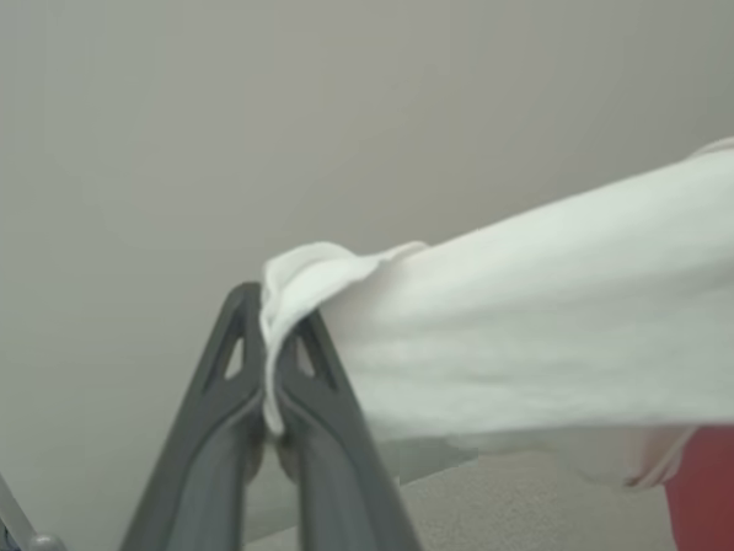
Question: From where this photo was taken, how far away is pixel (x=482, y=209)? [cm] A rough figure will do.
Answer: around 69 cm

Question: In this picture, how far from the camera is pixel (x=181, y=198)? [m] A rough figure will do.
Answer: around 0.56 m

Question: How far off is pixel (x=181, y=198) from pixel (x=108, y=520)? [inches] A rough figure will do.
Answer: around 17 in

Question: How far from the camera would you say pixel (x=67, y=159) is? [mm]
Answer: around 509 mm

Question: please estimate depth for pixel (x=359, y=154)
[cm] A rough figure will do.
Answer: around 61 cm

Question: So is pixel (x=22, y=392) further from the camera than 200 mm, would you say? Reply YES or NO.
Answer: YES

